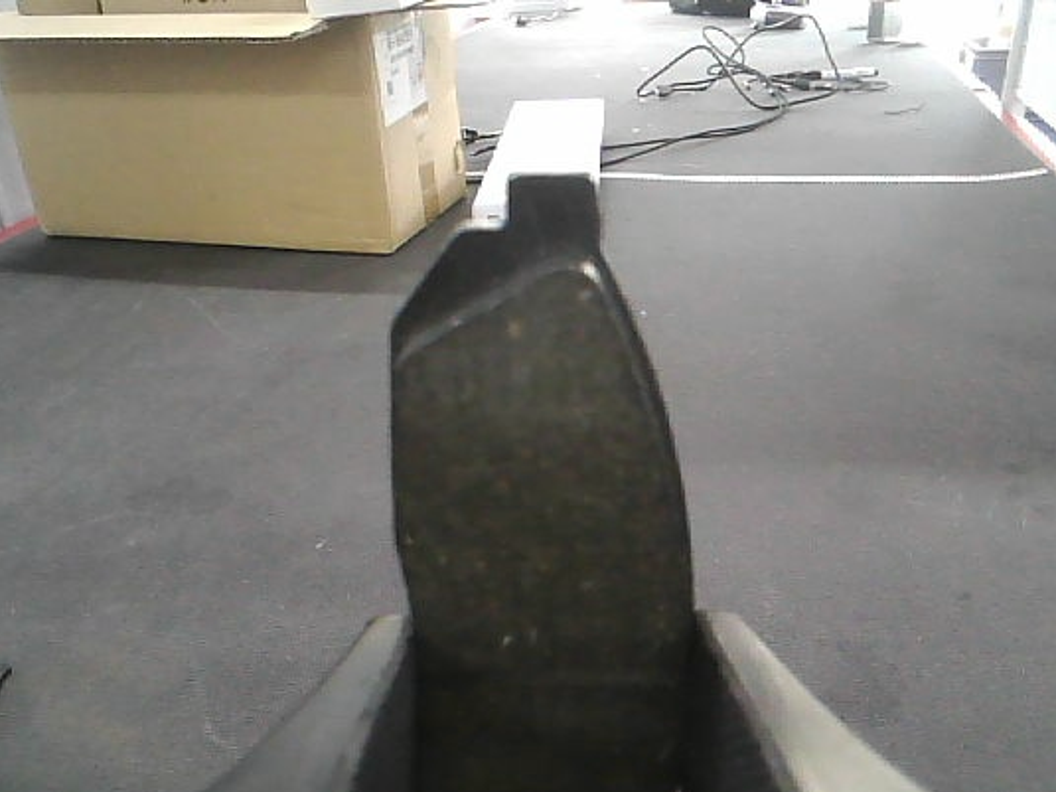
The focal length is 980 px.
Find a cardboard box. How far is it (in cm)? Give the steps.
Location: (261, 129)
Endpoints: (17, 134), (459, 132)
Span in the image = √((459 − 17)² + (134 − 132)²) = 442 px
Actual span ≈ 51.1 cm
Depth = focal length × actual span ÷ span in the image = 980 × 51.1 ÷ 442 = 113.3 cm
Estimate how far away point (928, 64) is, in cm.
200.5
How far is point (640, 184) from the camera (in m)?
1.317
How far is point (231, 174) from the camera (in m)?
1.098
